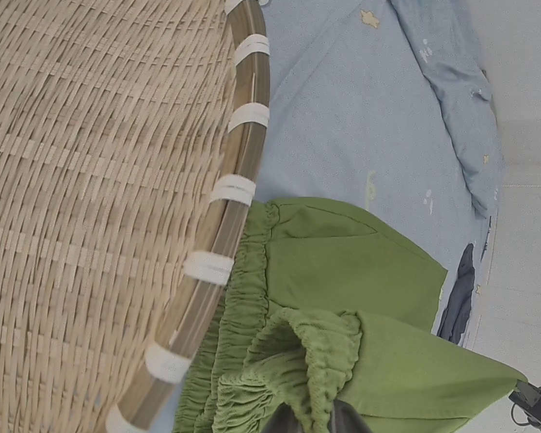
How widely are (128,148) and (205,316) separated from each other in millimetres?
99

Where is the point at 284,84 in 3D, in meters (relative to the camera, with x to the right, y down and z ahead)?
(0.008, -0.110, 0.203)

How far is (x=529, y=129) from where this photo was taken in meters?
1.02

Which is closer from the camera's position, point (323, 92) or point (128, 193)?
point (128, 193)

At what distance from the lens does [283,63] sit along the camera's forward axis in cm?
20.3

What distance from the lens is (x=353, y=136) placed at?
259mm

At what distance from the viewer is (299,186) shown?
0.695 feet

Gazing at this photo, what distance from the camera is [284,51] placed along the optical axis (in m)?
0.20

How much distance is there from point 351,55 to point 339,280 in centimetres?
25.0

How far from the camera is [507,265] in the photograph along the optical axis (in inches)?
29.59

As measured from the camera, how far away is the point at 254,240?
178mm

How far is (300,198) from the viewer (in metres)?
0.20

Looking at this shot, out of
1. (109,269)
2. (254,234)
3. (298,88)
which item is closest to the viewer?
(109,269)

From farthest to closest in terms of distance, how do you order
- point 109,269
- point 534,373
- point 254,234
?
point 534,373 → point 254,234 → point 109,269

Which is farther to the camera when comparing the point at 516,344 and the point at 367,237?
the point at 516,344

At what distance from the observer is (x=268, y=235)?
18.6 cm

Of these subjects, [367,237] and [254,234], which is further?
[367,237]

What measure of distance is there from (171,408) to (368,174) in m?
0.29

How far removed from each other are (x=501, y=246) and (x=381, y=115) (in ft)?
3.39

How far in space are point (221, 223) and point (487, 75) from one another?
1742 millimetres

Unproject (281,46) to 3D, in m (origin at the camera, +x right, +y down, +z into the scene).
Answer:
(0.004, -0.146, 0.201)

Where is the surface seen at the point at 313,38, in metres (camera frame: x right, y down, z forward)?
(0.035, -0.176, 0.225)

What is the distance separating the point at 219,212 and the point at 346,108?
227mm
